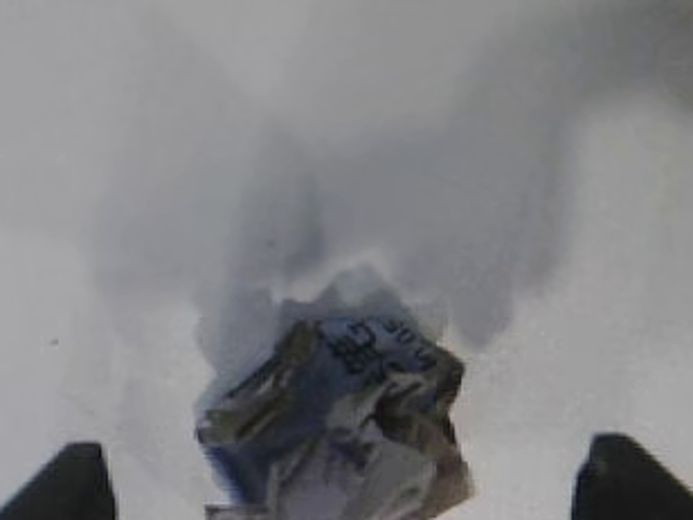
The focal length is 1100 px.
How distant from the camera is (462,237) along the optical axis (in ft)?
0.492

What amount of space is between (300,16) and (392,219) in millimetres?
29

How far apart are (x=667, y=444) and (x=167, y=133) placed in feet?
0.274

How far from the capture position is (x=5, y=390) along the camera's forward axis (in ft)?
0.489

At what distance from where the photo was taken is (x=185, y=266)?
147 mm

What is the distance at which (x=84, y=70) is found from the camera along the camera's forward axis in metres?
0.140

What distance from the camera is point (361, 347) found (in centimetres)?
14.4

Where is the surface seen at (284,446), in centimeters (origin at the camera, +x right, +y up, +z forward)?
(-0.8, -2.3, 13.5)

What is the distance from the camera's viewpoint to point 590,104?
0.147 metres

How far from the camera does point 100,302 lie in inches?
5.80

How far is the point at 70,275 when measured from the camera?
146mm

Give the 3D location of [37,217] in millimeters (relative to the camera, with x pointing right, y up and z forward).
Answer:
(-40, 6, 144)

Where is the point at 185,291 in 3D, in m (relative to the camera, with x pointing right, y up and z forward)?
(-0.022, -0.004, 0.148)

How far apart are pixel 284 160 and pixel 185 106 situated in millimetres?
15

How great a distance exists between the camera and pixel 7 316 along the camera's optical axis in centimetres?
14.7

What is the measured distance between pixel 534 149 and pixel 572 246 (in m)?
0.015
